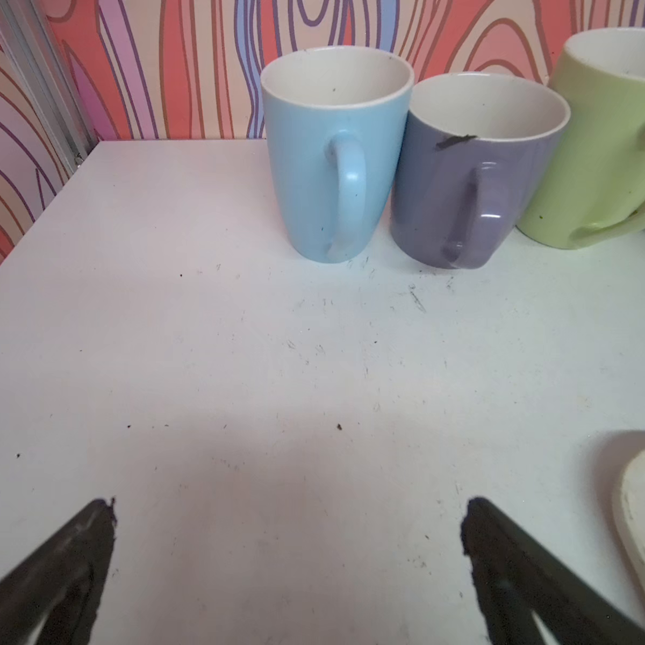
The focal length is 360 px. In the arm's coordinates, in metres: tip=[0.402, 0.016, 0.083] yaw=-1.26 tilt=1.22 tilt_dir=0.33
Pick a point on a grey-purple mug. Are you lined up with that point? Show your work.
Grey-purple mug: at (487, 124)
Where the gripper would land, going straight down: (291, 578)
Gap right in the picture ~ 0.134 m
Gap up in the picture ~ 0.220 m
Picture right, in the arm's axes = (cos(yaw), sin(yaw)) = (cos(-1.26), sin(-1.26)) = (0.306, -0.952)
Picture up, in the arm's axes = (-sin(yaw), cos(yaw)) = (0.952, 0.306)
Move = gap right * picture right + gap up * picture up = 0.134 * (0.306, -0.952) + 0.220 * (0.952, 0.306) = (0.250, -0.060) m
Goal = tip + move = (0.402, 0.016) + (0.250, -0.060) = (0.652, -0.044) m
Distance to move = sqrt(0.250**2 + (-0.060)**2) = 0.257 m
Lined up (within 0.02 m)? 0.257 >= 0.02, so no
